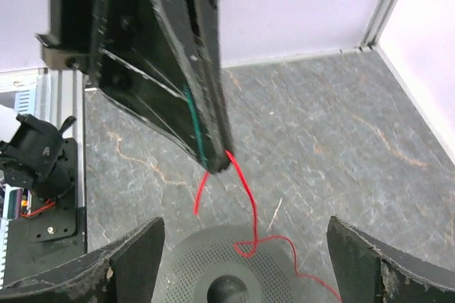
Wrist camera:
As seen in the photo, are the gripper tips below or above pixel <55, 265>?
In the photo, the gripper tips are above pixel <55, 265>.
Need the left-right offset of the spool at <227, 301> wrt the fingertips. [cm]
3.0 cm to the left or so.
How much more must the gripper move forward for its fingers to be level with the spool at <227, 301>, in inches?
Roughly 3.2 in ahead of the tips.
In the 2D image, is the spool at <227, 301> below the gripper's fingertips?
Yes.
